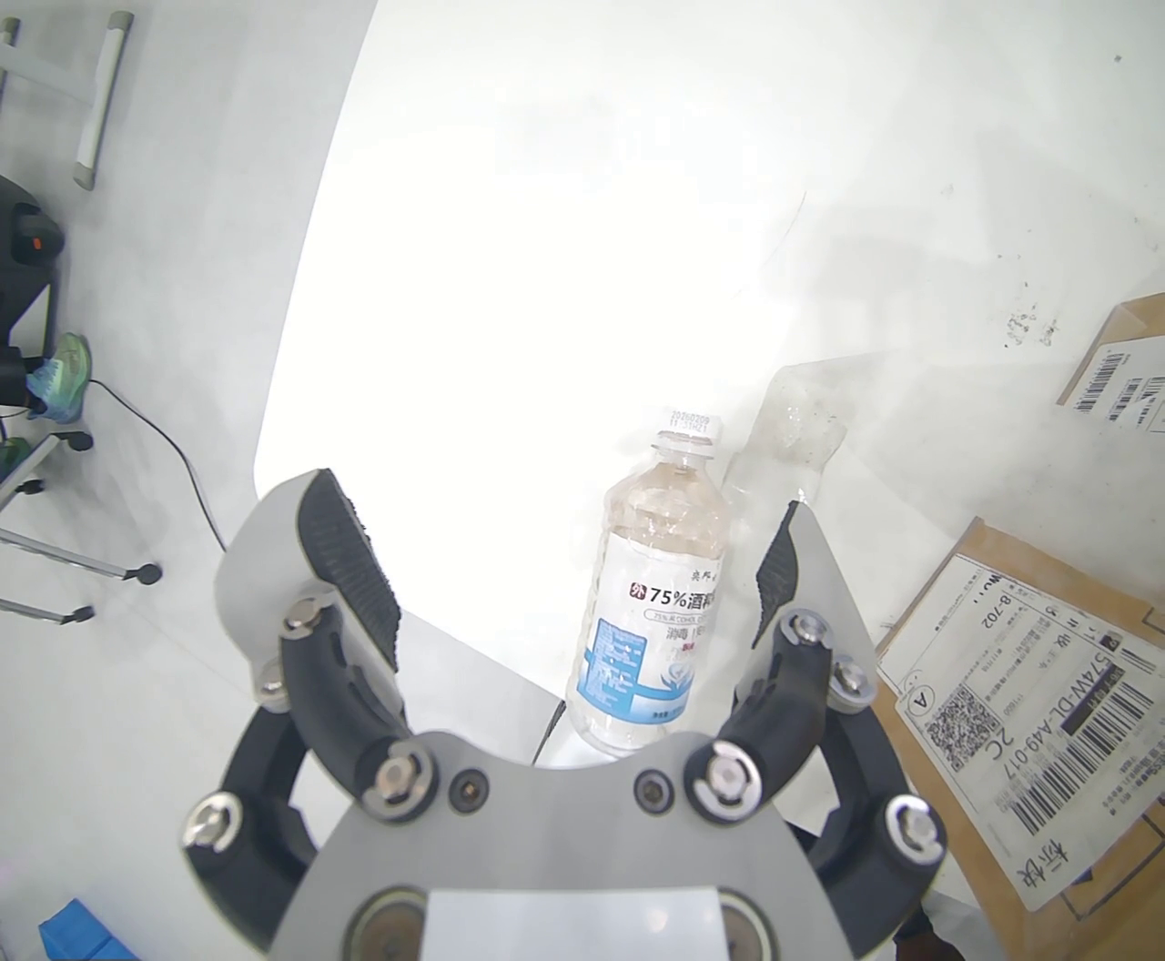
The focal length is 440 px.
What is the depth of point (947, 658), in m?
0.188
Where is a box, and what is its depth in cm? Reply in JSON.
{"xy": [1017, 705], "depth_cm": 14.7}
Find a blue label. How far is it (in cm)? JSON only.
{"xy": [612, 685], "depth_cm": 21.4}
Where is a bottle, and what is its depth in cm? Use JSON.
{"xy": [665, 531], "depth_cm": 20.0}
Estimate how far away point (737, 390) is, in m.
0.235
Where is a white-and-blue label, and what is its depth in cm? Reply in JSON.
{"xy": [653, 605], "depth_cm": 20.3}
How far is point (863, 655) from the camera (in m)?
0.091
